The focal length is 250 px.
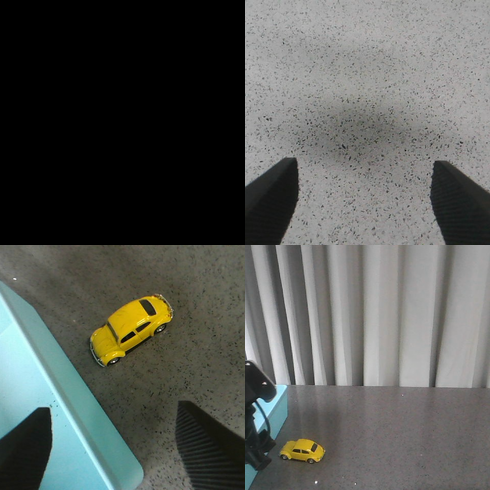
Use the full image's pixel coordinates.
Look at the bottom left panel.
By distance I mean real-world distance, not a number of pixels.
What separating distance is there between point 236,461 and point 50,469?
29.1cm

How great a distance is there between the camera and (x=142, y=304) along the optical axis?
0.926ft

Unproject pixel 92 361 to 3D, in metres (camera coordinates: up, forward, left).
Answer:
(0.008, 0.332, 0.040)

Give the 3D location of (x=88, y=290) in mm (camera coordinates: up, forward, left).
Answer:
(112, 362, 50)

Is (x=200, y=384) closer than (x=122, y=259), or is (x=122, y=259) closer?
(x=200, y=384)

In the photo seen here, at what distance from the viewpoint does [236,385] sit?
26.2 centimetres

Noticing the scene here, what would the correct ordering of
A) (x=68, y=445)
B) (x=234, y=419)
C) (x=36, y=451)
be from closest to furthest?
(x=36, y=451)
(x=234, y=419)
(x=68, y=445)

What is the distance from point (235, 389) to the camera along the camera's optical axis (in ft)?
0.857

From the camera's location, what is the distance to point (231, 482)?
0.072 m

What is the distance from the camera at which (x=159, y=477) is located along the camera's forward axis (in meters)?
0.271

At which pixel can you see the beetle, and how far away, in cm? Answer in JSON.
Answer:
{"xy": [130, 329], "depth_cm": 27.8}

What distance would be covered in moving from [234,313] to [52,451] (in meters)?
0.273

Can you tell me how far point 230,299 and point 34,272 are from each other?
312 mm

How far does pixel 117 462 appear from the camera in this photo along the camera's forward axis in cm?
22.1

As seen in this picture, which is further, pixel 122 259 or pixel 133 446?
pixel 122 259

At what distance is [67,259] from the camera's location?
393 millimetres

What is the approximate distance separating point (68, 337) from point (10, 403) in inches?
5.01

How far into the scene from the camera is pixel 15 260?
1.442 feet
